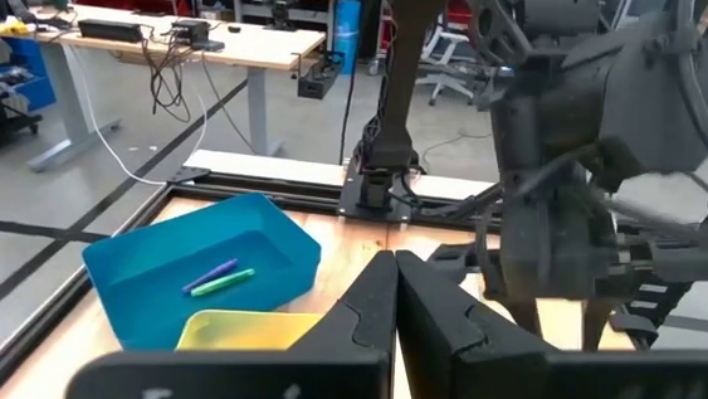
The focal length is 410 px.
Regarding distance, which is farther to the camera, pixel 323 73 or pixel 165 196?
pixel 323 73

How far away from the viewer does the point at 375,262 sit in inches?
3.81

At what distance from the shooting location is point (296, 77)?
6.745ft

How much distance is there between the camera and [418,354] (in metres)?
0.082

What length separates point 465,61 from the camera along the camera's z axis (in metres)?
3.992

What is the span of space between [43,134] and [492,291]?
3.462 metres

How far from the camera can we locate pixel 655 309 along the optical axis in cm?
71.9

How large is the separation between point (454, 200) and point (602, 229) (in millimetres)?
516

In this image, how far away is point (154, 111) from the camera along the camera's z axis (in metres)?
3.338

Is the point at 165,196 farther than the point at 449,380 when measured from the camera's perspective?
Yes

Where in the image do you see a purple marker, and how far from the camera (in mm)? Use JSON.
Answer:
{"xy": [211, 276], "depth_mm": 570}

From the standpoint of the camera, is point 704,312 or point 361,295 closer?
point 361,295

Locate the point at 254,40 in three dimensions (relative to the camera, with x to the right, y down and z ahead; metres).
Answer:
(-0.521, -0.831, 2.139)

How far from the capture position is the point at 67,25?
2018mm

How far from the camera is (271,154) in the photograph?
276.9 centimetres

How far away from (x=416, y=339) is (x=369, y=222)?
63.4cm

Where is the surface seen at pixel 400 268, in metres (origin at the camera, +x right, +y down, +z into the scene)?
(0.011, 0.016, 0.092)

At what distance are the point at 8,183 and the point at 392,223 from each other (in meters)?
2.601
